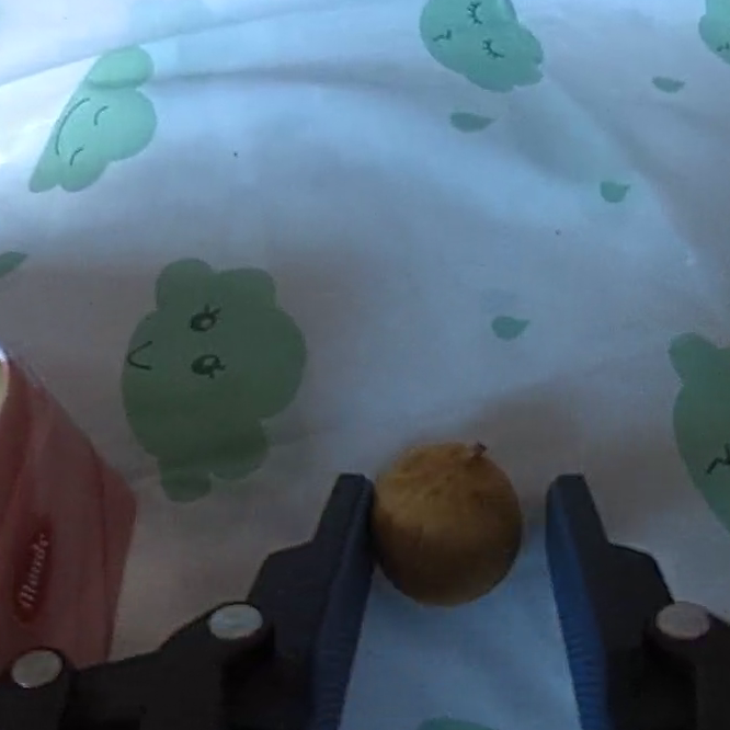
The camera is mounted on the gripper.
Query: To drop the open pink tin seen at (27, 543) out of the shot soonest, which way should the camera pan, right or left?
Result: Right.
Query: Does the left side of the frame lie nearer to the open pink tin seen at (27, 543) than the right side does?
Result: Yes.
